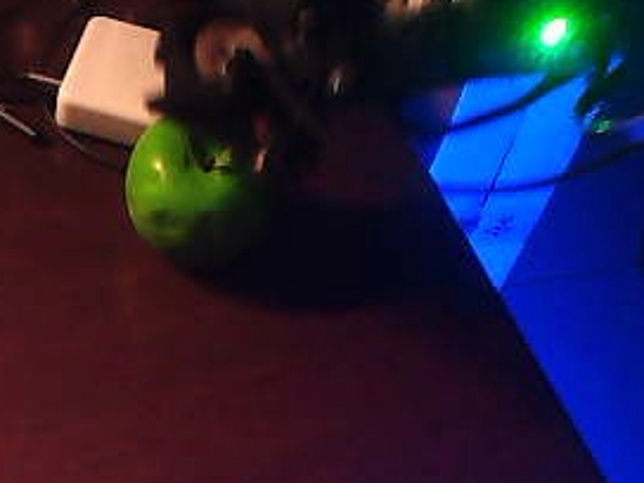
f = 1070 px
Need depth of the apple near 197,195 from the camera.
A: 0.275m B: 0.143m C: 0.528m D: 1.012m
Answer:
C
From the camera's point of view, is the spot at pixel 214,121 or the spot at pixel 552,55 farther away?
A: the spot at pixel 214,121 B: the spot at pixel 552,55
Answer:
A
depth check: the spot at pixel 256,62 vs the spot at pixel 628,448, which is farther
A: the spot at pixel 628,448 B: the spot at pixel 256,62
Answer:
A
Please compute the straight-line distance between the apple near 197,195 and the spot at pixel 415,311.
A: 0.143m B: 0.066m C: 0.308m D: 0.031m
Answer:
A
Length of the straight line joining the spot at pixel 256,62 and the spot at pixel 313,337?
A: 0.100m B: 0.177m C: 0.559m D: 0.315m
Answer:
B
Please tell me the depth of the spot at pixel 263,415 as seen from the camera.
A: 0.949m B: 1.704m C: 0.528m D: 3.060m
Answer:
C
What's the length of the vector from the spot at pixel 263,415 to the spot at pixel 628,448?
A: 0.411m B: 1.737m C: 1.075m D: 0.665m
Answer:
C
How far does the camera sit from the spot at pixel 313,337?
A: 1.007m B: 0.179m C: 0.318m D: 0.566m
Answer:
D
